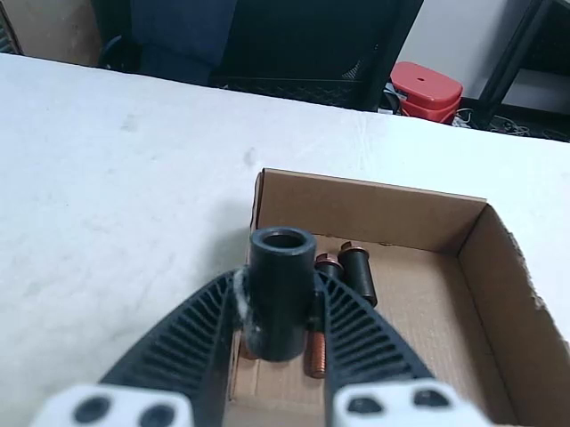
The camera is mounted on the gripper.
How far off is pixel <268, 334> from whoever took this picture? Measure in millimeters. -> 122 mm
Please give distance of pixel <19, 227> from the upright black sleeve near <282, 294>. Measure in millimeters. -> 224 mm
Nearer to camera: the upright black sleeve near <282, 294>, or pixel <418, 197>? -> the upright black sleeve near <282, 294>
